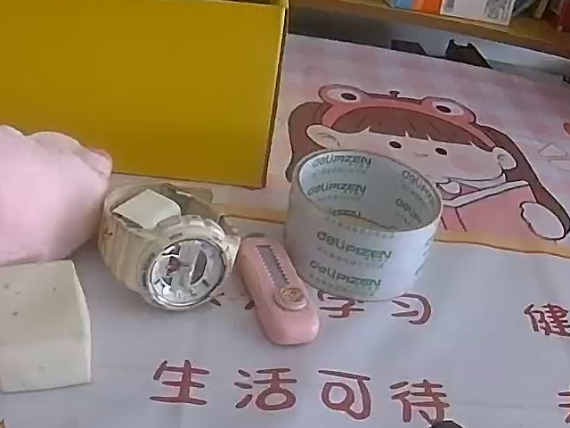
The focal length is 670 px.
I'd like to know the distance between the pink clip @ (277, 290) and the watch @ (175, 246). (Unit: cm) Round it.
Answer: Roughly 5 cm.
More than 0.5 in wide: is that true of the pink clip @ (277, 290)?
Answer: Yes.
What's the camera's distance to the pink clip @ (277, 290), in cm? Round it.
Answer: 31 cm, roughly.
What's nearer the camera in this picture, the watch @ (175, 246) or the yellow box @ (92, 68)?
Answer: It's the watch.
